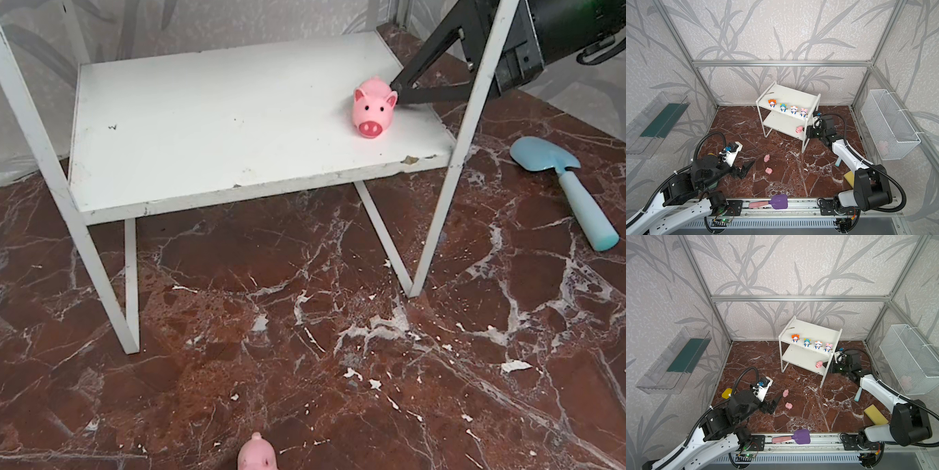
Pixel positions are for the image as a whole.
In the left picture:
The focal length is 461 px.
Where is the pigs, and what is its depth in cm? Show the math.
Pixel: (372, 112)
Endpoints: (366, 138), (379, 79)
Span in the image = √((379 − 366)² + (138 − 79)²) = 60 px
Physical span ≈ 4.4 cm
Depth = focal length × physical span / span in the image = 461 × 4.4 / 60 = 33.8 cm
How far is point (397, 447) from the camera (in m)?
0.384
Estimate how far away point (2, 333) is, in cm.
45.5
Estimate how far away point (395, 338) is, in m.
0.448
